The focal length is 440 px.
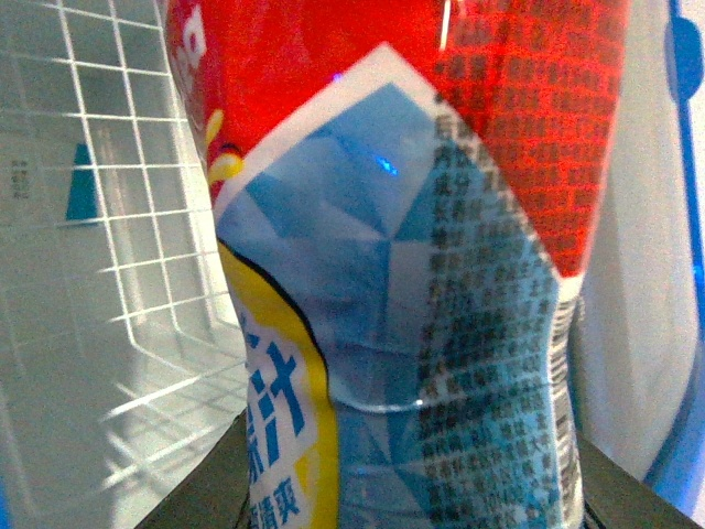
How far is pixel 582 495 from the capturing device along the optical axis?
0.209 feet

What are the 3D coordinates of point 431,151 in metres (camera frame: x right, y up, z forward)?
(0.010, 0.016, 0.058)

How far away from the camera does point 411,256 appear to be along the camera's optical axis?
6.1 centimetres

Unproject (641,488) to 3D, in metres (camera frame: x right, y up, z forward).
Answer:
(0.043, -0.033, 0.065)

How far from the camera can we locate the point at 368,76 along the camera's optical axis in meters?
0.06

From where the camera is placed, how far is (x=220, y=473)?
67 millimetres

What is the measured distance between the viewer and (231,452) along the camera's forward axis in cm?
7.2

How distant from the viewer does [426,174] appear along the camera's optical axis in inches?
2.32

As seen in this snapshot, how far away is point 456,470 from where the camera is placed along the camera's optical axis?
6.3cm

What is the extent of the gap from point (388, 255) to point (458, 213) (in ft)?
0.04

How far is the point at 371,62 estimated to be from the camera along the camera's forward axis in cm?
5.6

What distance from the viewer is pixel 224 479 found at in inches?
2.60

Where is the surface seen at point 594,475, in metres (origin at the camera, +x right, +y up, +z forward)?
(0.037, -0.031, 0.066)
